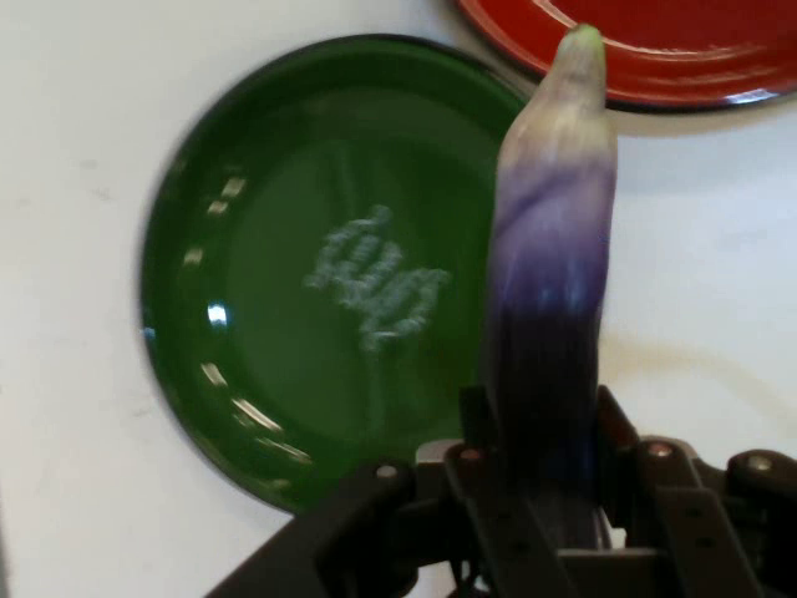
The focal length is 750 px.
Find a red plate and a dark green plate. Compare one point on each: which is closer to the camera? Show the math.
Red plate: pixel (660, 70), depth ≈ 32.9 cm
Dark green plate: pixel (269, 288), depth ≈ 38.5 cm
Comparison: 32.9 < 38.5
Closer to the camera: red plate
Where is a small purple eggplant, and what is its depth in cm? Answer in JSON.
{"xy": [551, 288], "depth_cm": 15.5}
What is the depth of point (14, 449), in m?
0.44
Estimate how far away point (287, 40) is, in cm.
38.4
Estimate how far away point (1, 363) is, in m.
0.44
